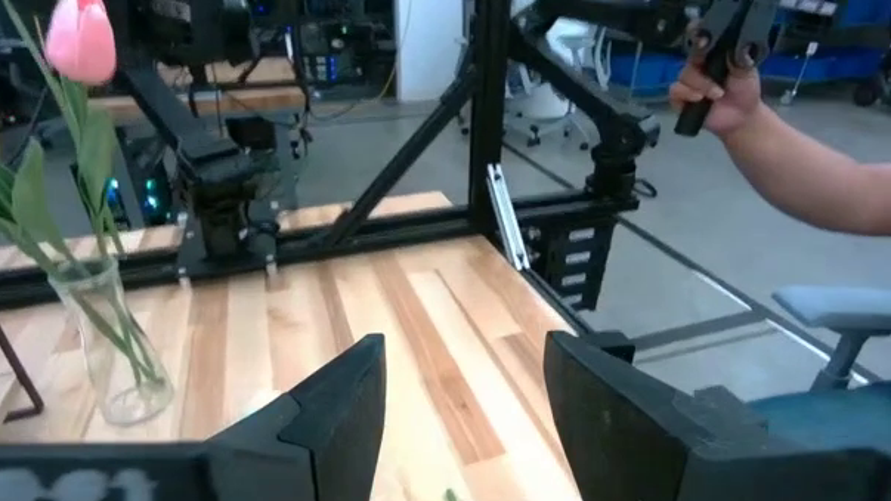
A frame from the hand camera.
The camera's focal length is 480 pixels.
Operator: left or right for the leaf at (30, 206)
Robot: left
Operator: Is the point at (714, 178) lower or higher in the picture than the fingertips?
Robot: higher
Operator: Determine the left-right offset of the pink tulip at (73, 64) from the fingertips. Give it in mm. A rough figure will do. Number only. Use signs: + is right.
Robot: -206
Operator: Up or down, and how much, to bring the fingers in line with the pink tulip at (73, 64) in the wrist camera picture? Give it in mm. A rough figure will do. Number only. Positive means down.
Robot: -73
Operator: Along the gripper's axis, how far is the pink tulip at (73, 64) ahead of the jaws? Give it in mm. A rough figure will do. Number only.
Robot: 188
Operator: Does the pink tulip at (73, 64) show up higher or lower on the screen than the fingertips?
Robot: higher
